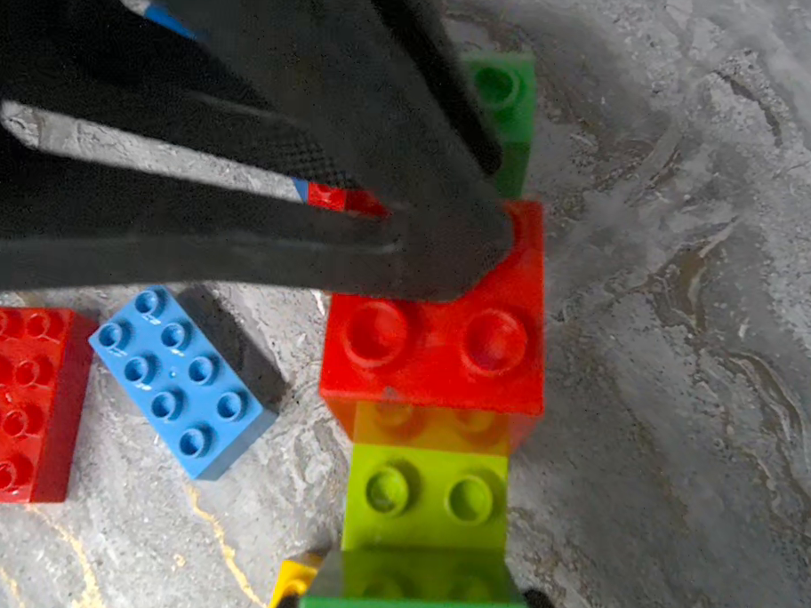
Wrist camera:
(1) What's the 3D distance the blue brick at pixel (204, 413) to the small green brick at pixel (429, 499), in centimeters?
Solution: Around 12.4 cm, point to point.
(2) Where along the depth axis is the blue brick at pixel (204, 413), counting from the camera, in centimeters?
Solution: 20.5 cm, roughly.
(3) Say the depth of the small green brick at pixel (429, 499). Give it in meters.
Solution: Close to 0.106 m.
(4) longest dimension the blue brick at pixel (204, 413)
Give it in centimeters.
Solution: About 6.6 cm, I think.
